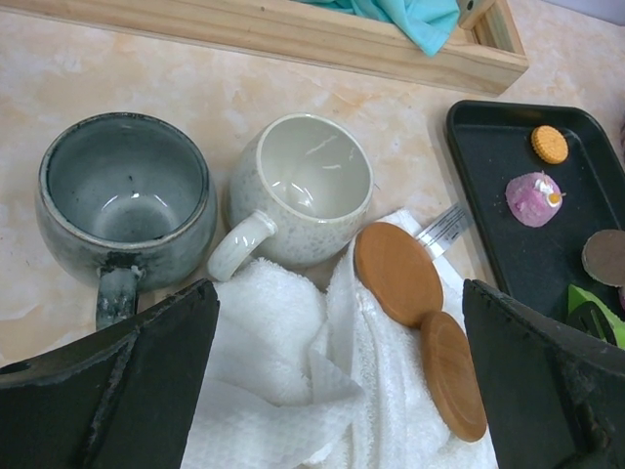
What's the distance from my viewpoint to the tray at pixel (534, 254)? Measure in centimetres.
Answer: 42.5 cm
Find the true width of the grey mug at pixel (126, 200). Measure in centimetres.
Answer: 9.1 cm
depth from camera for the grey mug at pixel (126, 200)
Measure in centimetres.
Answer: 28.9 cm
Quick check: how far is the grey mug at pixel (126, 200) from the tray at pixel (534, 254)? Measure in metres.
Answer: 0.373 m
